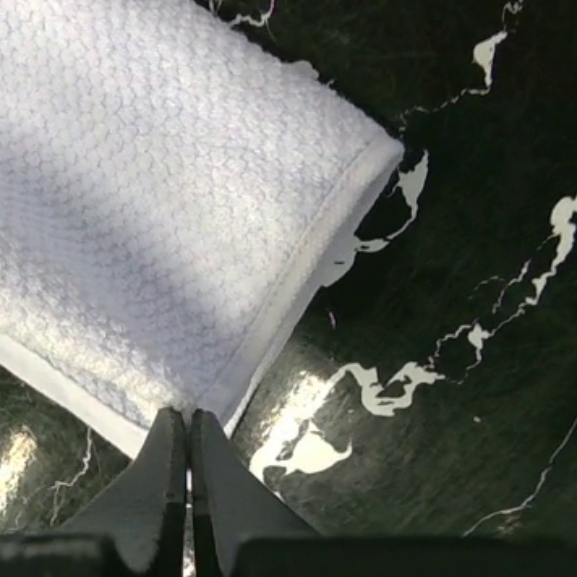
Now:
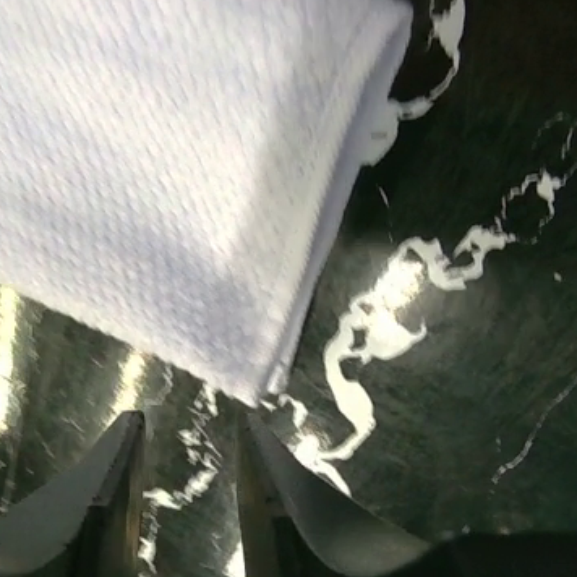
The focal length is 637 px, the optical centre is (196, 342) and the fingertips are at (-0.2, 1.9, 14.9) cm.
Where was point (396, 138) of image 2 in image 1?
[351, 266]
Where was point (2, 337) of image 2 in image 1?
out of view
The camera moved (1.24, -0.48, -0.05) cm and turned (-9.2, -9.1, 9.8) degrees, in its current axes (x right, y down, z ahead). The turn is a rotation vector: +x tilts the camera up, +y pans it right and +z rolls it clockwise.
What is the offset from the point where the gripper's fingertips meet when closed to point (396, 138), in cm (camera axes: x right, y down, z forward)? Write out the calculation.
Same point in image 1: (351, 266)
Lens distortion: small
Corrected for the turn = (351, 266) rotated by (9.2, 9.1, -9.8) degrees = (445, 115)
Parallax in x = 445 - 396 = 49 px
Pixels from centre = 445 - 196 = 249 px
Depth = (focal length * move right - pixels from centre * move ahead) / parallax = (637 * 1.24 - 249 * (-0.05)) / 49 = (789.88 - (-12.45)) / 49 = 802.33 / 49 = 16.4 cm
Right of the camera = (x - centre x) * depth / focal length = (396 - 196) * 16.4 / 637 = 5.1 cm
Down from the camera = (y - centre y) * depth / focal length = (138 - 342) * 16.4 / 637 = -5.3 cm
From the fingertips = (right, down, depth) - fingertips = (5.1, -5.3, 16.4) - (-0.2, 1.9, 14.9) = (5.3, -7.2, 1.5) cm
Would the fingertips close on that exact spot? no
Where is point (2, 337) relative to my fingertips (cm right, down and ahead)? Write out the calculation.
Same point in image 1: out of view, so can't triangulate
Depth by eye: about 27.1 cm
Right of the camera = (x - centre x) * depth / focal length = (2 - 196) * 27.1 / 637 = -8.3 cm
Down from the camera = (y - centre y) * depth / focal length = (337 - 342) * 27.1 / 637 = -0.2 cm
From the fingertips = (right, down, depth) - fingertips = (-8.3, -0.2, 27.1) - (-0.2, 1.9, 14.9) = (-8.1, -2.1, 12.2) cm
Would the fingertips close on that exact spot? no
